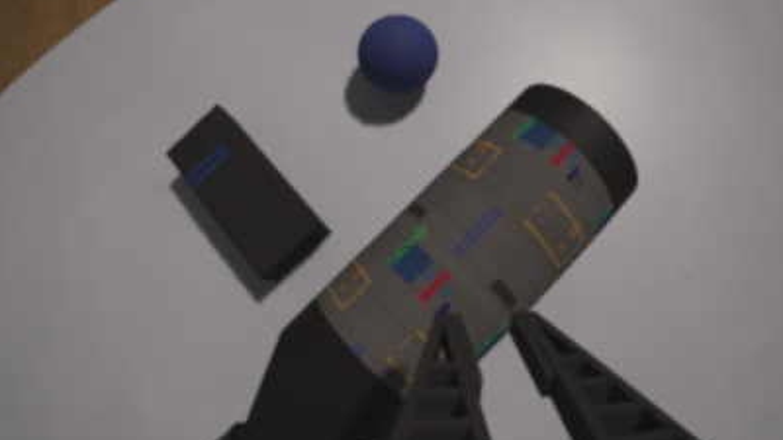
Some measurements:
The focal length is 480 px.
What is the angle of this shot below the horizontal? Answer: about 80°
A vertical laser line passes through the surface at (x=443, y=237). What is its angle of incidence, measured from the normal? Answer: about 21°
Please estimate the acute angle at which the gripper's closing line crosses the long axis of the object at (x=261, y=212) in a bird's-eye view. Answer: about 49°
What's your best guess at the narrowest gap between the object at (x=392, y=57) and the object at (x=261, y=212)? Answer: about 2 inches
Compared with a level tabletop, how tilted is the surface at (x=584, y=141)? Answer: about 3°
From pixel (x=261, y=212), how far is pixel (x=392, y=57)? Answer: about 3 inches
